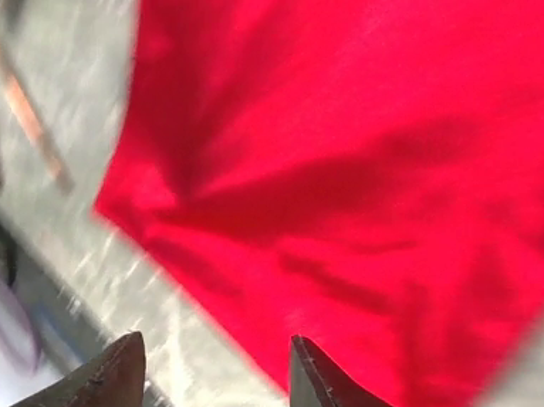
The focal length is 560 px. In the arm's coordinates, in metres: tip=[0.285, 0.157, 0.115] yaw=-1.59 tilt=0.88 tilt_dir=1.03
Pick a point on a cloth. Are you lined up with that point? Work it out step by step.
Cloth: at (385, 142)
Spot straight below the gripper: (416, 244)
Offset right in the image ≈ -0.019 m
Offset up in the image ≈ 0.036 m
Image right, in the arm's axes = (cos(yaw), sin(yaw)) = (cos(-1.59), sin(-1.59)) = (-0.019, -1.000)
Image up, in the arm's axes = (-sin(yaw), cos(yaw)) = (1.000, -0.019)
Move = offset right × image right + offset up × image up = -0.019 × (-0.019, -1.000) + 0.036 × (1.000, -0.019) = (0.036, 0.018) m
Target = tip + move = (0.285, 0.157) + (0.036, 0.018) = (0.321, 0.175) m
Length of the move = √(0.036² + 0.018²) = 0.040 m
Lined up (within 0.02 m)? 0.040 ≥ 0.02, so no
